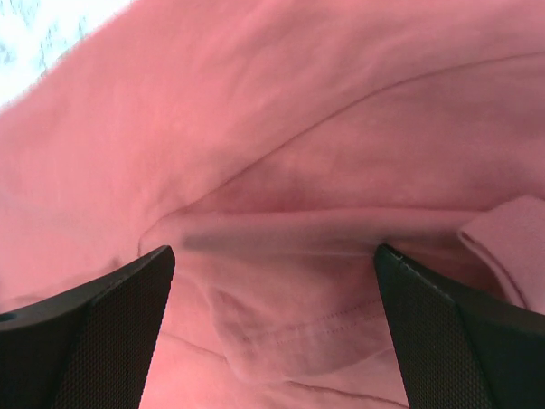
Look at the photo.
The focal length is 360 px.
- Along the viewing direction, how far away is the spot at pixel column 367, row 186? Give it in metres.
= 0.144
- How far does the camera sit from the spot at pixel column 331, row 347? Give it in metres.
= 0.160
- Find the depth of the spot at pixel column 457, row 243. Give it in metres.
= 0.127
